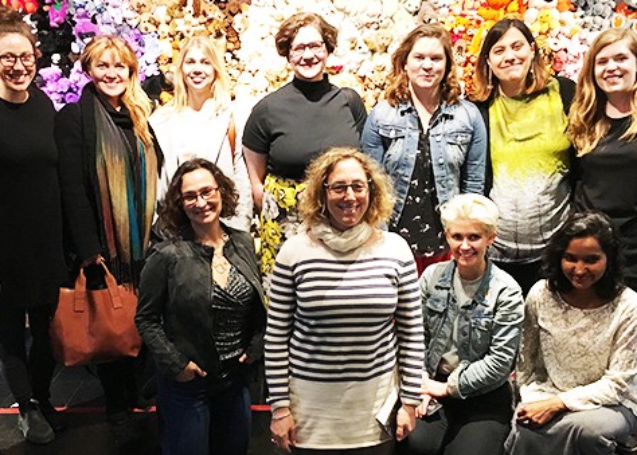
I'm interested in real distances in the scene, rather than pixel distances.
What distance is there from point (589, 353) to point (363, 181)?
39.9 inches

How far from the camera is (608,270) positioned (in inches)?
104

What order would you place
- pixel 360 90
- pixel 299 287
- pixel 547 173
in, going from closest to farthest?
1. pixel 299 287
2. pixel 547 173
3. pixel 360 90

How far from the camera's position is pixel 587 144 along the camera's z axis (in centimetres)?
298

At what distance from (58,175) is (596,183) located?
2110 mm

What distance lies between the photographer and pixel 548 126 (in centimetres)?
307

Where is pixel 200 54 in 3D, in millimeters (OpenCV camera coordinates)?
(-484, -712, 3143)

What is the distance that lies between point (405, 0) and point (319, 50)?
1556mm

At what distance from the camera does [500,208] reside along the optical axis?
3.10 m

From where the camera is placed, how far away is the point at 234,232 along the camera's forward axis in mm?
2872

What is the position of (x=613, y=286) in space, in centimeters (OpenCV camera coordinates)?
(102, 20, 266)

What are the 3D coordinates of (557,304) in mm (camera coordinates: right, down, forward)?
(850, 274, 2744)

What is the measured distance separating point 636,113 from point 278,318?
5.13 feet

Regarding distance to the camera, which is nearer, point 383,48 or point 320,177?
point 320,177

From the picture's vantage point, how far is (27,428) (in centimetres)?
320

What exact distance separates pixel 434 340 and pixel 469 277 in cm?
27

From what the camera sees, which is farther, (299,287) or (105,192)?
(105,192)

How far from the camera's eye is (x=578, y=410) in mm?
2645

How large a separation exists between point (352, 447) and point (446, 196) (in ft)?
3.48

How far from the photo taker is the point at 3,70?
9.23ft

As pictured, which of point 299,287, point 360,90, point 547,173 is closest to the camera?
point 299,287

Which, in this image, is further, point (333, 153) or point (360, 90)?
point (360, 90)

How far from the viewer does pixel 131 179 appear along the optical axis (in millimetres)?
3106
